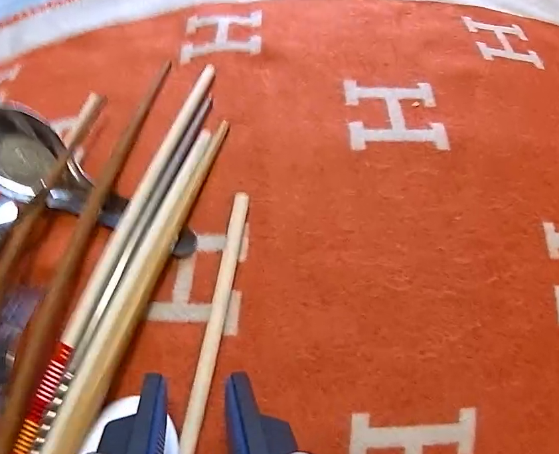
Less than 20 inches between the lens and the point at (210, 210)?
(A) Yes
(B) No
(A) Yes

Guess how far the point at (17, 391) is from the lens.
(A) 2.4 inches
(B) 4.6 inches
(B) 4.6 inches

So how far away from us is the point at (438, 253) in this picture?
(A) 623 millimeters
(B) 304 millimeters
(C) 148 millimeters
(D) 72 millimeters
(C) 148 millimeters

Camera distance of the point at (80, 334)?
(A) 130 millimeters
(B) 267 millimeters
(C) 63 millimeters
(A) 130 millimeters

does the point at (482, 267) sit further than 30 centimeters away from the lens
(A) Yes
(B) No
(B) No

